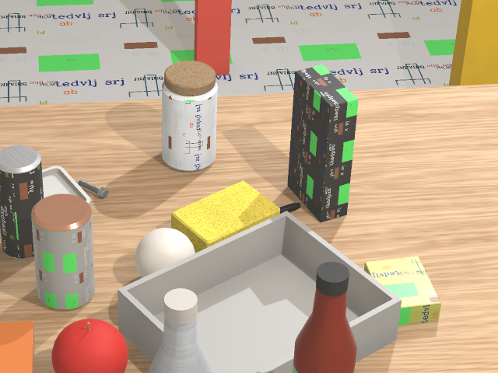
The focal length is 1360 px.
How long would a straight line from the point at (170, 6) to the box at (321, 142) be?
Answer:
2.18 meters
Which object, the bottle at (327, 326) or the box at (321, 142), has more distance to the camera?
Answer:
The box
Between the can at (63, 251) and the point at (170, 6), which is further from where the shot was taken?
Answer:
The point at (170, 6)
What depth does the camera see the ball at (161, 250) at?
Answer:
1.54 meters
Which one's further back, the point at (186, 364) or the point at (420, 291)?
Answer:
The point at (420, 291)
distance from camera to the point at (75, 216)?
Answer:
1.49 meters
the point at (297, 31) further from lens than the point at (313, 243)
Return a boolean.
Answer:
True
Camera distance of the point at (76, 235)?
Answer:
1.48 meters
